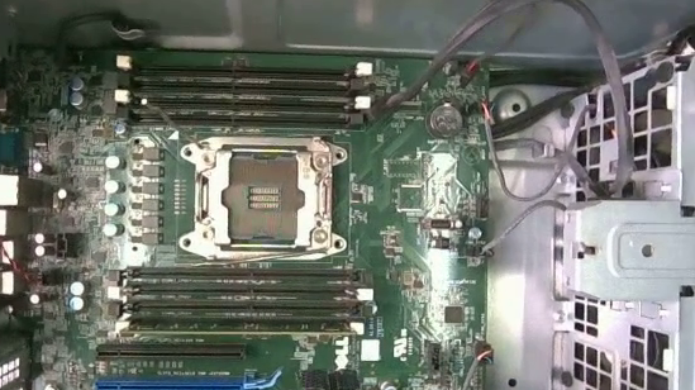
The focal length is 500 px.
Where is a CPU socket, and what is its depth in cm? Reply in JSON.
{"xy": [265, 189], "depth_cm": 31.0}
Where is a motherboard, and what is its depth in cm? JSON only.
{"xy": [244, 231], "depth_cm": 30.9}
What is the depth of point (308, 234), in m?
0.310
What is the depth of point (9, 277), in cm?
29.0
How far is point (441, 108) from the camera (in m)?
0.313
